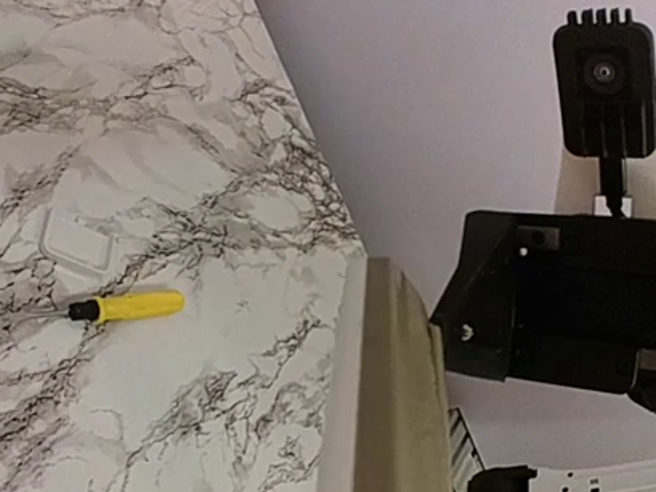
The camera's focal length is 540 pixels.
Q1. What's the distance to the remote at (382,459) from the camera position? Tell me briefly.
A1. The depth of the remote at (382,459) is 77 millimetres.

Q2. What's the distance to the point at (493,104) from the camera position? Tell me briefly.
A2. The depth of the point at (493,104) is 628 millimetres.

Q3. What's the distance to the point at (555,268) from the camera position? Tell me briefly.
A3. The depth of the point at (555,268) is 194 millimetres.

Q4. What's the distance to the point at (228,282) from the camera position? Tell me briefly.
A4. The depth of the point at (228,282) is 484 millimetres.

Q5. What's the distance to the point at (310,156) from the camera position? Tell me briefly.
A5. The depth of the point at (310,156) is 678 millimetres.

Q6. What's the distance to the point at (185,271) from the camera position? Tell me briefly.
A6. The depth of the point at (185,271) is 446 millimetres.

